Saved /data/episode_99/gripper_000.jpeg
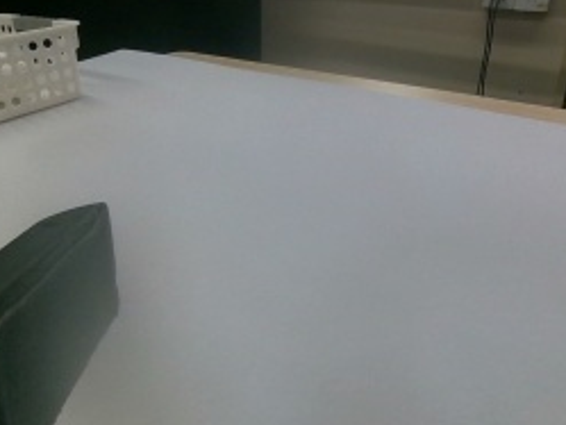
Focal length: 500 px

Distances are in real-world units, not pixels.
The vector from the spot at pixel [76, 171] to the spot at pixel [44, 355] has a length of 31.9 cm.
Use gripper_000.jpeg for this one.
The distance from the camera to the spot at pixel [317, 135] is 39.4 cm.
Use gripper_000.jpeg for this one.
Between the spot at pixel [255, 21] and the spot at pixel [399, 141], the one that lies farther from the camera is the spot at pixel [255, 21].
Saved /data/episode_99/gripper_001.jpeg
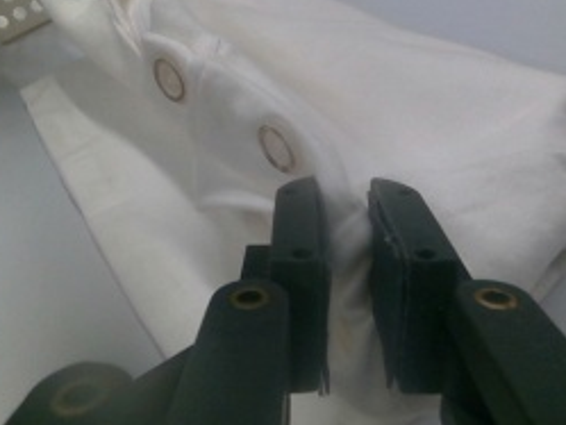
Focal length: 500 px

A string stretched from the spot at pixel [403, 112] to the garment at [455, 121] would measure 2.0 cm.
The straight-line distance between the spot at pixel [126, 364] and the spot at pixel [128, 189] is 8.4 cm.
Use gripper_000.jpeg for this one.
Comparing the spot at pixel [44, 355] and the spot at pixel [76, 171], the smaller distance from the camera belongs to the spot at pixel [44, 355].
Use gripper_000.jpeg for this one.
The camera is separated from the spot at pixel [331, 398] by 18.5 cm.
